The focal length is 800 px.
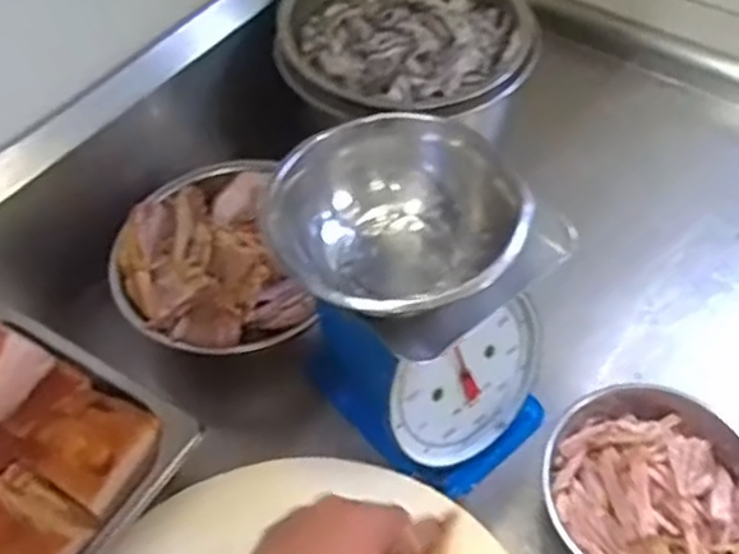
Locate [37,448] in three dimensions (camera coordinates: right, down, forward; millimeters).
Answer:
(-257, 133, 633)

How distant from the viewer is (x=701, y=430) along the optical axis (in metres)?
0.65

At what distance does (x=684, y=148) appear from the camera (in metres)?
0.90

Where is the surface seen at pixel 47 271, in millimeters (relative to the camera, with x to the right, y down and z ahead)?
(-323, -6, 821)

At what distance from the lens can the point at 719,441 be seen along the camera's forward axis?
0.65 m

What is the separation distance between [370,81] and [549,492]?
41.4 centimetres

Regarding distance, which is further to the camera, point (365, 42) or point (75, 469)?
point (365, 42)

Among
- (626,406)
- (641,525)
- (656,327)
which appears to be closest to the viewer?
(641,525)

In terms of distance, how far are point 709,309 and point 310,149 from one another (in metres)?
0.49

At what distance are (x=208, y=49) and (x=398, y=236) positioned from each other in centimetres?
46.9

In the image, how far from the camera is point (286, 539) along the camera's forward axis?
474 mm

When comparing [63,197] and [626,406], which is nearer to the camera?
[626,406]

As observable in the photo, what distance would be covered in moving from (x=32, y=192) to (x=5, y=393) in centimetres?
25.7

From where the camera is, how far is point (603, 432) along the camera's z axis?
65.5 cm

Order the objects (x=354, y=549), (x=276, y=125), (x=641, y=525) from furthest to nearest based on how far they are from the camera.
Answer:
(x=276, y=125)
(x=641, y=525)
(x=354, y=549)

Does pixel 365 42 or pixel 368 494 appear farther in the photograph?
pixel 365 42

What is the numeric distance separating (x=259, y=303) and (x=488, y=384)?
0.726ft

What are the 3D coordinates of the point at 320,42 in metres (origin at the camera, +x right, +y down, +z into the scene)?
(-0.050, -0.242, 0.834)

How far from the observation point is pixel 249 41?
3.099ft

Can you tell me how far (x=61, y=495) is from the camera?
23.72 inches

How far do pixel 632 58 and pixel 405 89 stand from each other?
41.4 centimetres

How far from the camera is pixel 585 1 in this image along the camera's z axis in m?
1.04

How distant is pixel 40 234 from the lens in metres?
0.82
